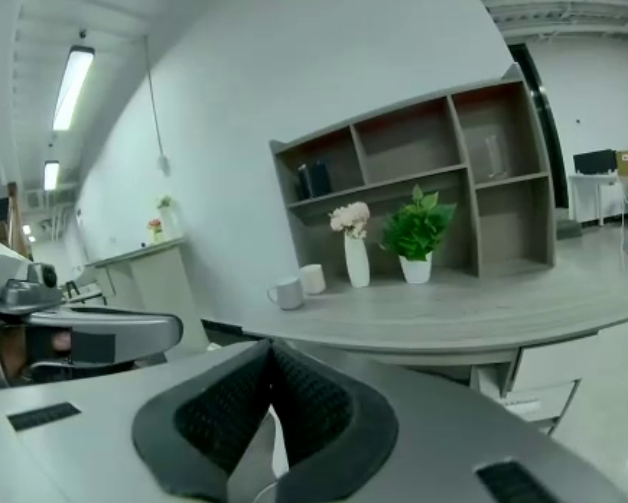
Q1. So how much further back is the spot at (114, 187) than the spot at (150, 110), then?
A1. ~48.2 centimeters

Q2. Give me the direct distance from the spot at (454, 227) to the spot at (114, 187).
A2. ~280.5 centimeters

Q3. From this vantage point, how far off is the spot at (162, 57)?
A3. ~99.4 centimeters

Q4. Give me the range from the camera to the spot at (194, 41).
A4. ~87.4 centimeters

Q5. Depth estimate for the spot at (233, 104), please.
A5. ~92.2 centimeters

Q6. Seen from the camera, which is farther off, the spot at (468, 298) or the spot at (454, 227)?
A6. the spot at (454, 227)

